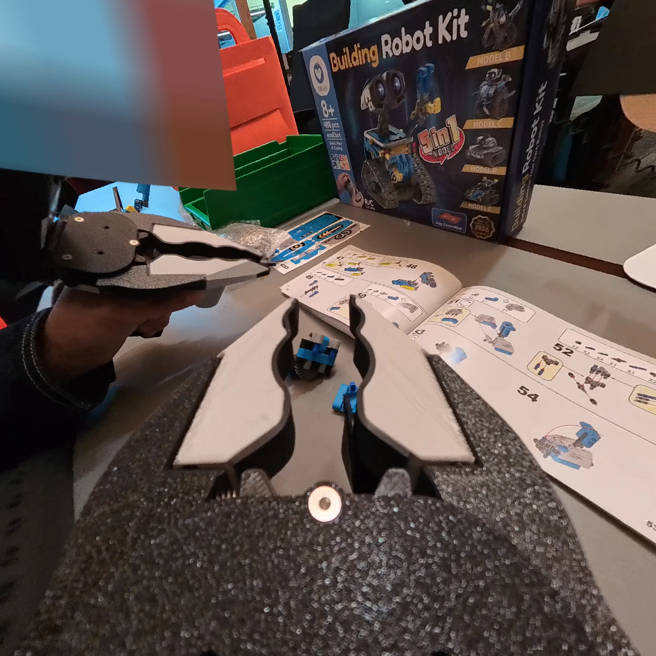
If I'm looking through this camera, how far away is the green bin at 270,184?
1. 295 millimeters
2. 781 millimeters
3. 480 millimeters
3
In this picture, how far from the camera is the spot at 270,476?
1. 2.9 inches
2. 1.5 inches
1
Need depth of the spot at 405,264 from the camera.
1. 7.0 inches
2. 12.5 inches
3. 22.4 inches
2
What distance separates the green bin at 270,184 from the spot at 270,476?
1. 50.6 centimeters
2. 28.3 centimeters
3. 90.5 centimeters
1
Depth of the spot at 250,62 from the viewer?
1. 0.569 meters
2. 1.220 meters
1
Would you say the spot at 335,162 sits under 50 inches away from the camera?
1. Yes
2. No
1
